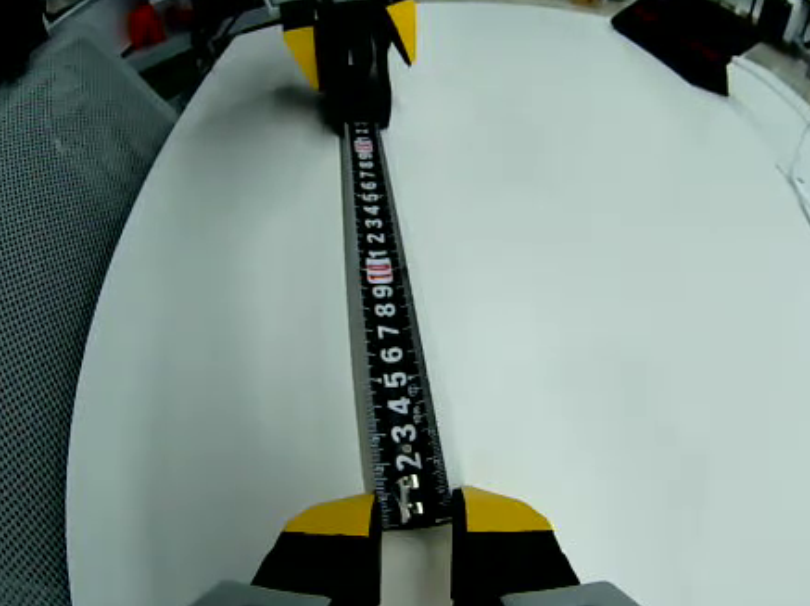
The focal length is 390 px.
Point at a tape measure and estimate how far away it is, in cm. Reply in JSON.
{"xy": [410, 486], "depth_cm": 11.7}
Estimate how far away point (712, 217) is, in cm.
19.2
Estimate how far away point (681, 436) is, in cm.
12.7
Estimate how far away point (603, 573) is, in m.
0.102
